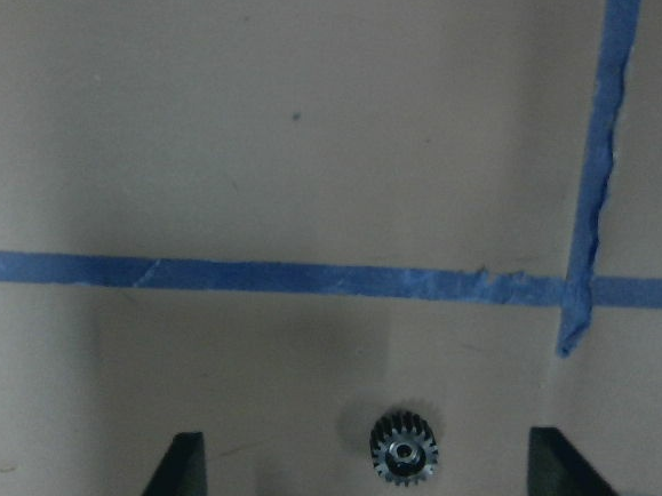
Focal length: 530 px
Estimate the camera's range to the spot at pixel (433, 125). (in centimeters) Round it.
16 cm
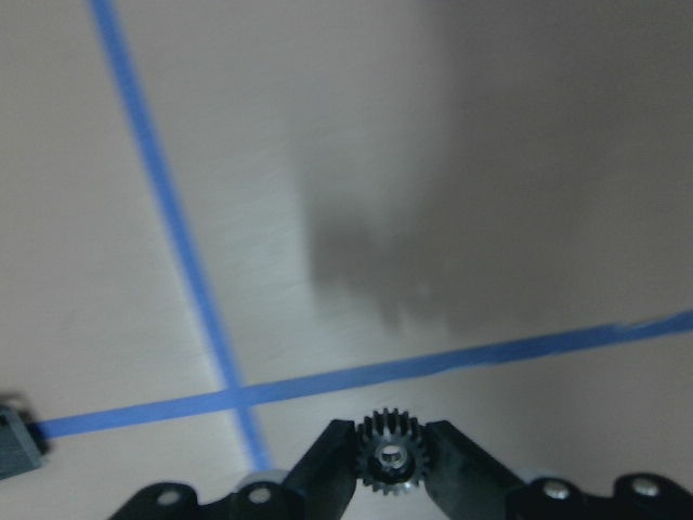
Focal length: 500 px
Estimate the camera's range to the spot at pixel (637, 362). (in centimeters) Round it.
21 cm
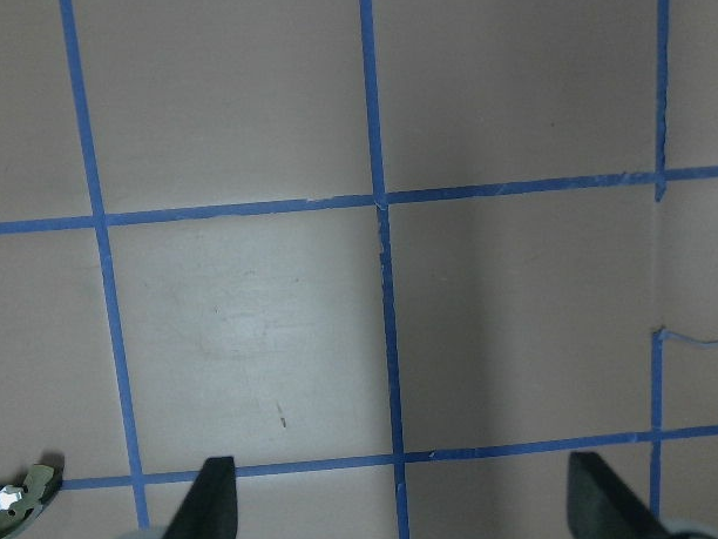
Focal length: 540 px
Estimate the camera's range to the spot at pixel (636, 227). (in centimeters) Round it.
47 cm
